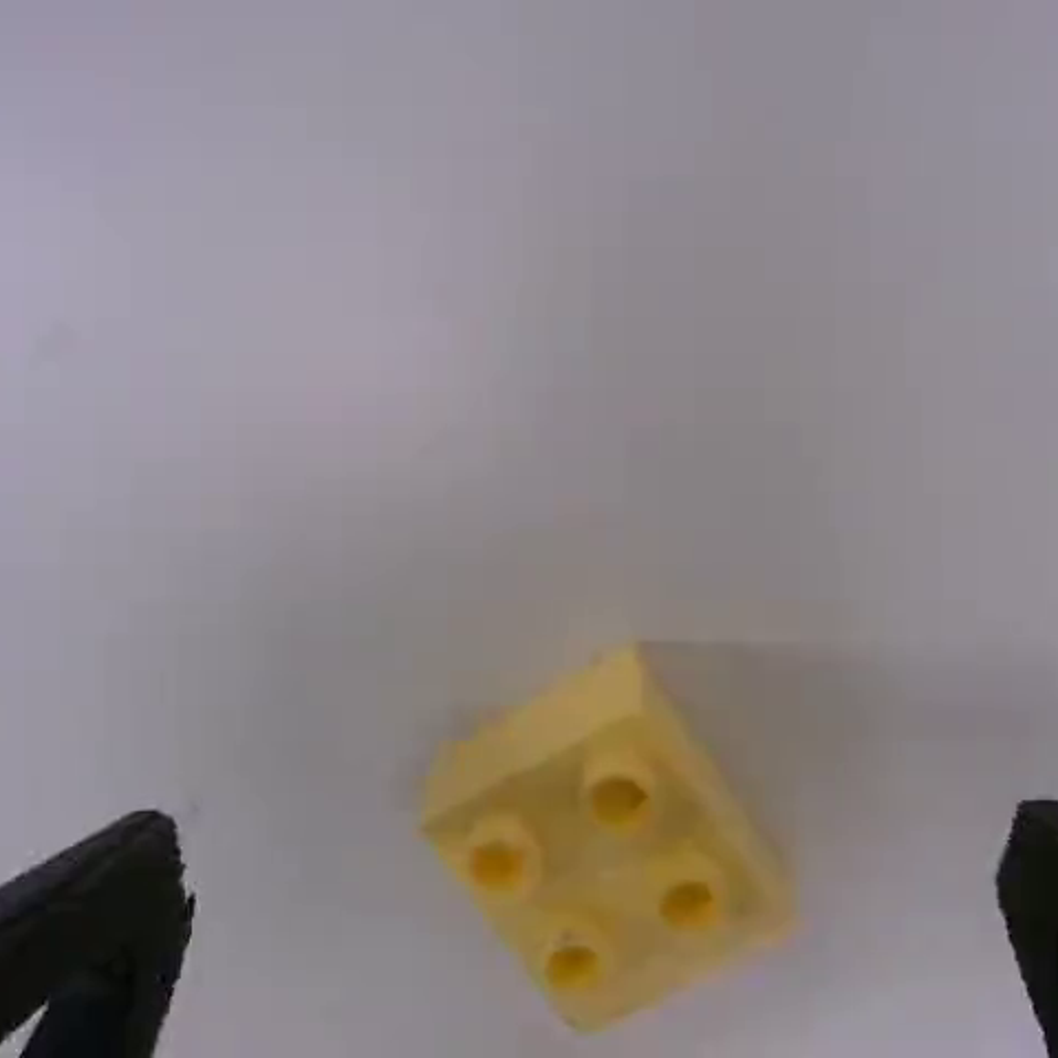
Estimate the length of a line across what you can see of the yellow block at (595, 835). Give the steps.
Real size ≈ 4.1 cm
Edge pixels: (508, 710), (695, 980)
Apparent size = √((695 - 508)² + (980 - 710)²) = 328 px
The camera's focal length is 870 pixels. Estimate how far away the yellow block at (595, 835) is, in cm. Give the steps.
Distance from the camera = focal length × real size / apparent size = 870 × 4.1 / 328 = 10.9 cm
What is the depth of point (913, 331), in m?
0.105
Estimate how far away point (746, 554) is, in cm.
11.3
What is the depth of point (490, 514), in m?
0.111
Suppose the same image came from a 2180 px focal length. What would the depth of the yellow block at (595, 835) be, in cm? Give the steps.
Distance from the camera = focal length × real size / apparent size = 2180 × 4.1 / 328 = 27.2 cm
